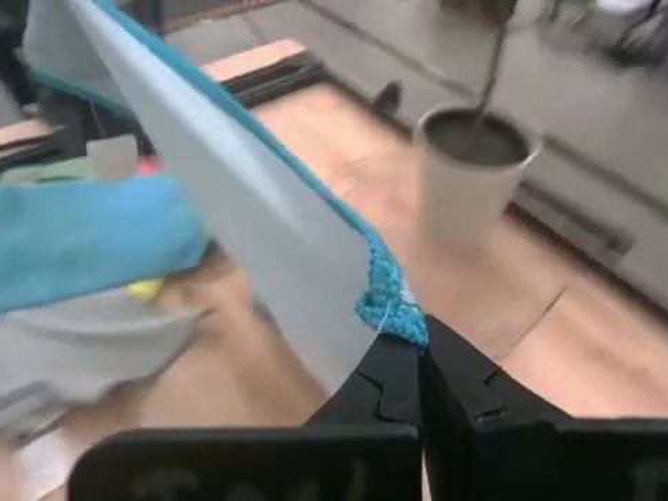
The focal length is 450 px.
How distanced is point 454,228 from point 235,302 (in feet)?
0.881

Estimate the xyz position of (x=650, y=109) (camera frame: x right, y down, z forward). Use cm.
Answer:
(172.4, -77.0, 232.0)

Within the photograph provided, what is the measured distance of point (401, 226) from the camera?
0.590m

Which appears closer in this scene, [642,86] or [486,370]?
[486,370]

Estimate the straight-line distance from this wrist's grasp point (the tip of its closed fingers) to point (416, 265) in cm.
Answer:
44.8

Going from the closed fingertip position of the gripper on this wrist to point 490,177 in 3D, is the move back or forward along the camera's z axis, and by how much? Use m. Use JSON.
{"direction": "forward", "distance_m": 0.341}

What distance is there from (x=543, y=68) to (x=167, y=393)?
9.377 ft

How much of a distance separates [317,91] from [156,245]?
0.434 m

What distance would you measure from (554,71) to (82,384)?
2.913 m

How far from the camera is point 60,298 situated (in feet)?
1.588

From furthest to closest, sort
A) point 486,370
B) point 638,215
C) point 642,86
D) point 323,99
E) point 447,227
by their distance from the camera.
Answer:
point 642,86
point 638,215
point 323,99
point 447,227
point 486,370

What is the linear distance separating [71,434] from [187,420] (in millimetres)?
102

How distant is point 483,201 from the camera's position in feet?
1.580

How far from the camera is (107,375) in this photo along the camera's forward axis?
1.479 ft

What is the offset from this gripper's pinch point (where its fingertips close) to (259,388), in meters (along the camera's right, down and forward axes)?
(-0.091, 0.117, 0.342)

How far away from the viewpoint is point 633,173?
197.1 centimetres

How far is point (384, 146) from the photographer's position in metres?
0.700

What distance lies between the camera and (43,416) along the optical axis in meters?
0.433

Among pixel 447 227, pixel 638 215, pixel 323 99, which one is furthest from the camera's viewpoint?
pixel 638 215

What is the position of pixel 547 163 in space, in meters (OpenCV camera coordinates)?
(0.995, -0.404, 2.029)

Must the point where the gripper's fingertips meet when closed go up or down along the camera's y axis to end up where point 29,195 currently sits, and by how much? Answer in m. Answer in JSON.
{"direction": "up", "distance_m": 0.081}

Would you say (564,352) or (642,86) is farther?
(642,86)

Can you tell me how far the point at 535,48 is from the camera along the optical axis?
9.164 ft

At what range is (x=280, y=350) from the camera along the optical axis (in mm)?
477

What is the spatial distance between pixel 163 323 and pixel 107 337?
53mm

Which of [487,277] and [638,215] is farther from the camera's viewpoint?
[638,215]

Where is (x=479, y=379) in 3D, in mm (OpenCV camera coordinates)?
(23, 20, 70)
